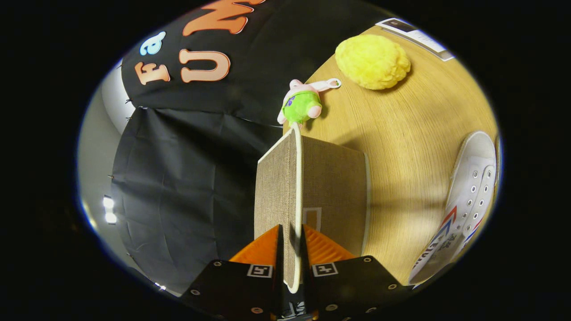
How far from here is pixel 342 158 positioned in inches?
9.01

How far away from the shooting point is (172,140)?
0.806 m

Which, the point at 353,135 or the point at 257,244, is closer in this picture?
the point at 257,244

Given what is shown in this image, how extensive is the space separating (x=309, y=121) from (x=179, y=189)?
0.920 m

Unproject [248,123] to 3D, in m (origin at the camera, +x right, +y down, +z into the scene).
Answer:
(-0.327, -0.395, 1.096)

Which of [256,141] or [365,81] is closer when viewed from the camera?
[365,81]

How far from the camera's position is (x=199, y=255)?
2.232 ft

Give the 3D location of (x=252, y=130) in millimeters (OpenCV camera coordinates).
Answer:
(-292, -326, 1103)

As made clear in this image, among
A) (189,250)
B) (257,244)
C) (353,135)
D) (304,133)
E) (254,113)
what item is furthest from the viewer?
(254,113)

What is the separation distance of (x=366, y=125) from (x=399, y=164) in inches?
5.22

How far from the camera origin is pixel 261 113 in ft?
3.469

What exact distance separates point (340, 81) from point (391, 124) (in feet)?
0.848

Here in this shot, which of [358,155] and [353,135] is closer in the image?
[358,155]

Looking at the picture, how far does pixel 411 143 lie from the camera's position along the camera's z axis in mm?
191

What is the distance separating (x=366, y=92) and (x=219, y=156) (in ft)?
3.158

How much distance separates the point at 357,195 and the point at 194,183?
95.8cm

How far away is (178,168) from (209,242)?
0.610m

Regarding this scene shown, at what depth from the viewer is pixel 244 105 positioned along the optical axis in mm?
945

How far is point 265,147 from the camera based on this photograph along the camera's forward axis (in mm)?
1120

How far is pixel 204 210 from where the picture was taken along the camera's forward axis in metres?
0.803

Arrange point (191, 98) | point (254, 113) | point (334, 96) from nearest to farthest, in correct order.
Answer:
point (334, 96), point (191, 98), point (254, 113)

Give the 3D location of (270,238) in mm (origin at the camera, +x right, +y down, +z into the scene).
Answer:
(-17, 72, 112)

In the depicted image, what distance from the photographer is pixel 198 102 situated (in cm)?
82.8
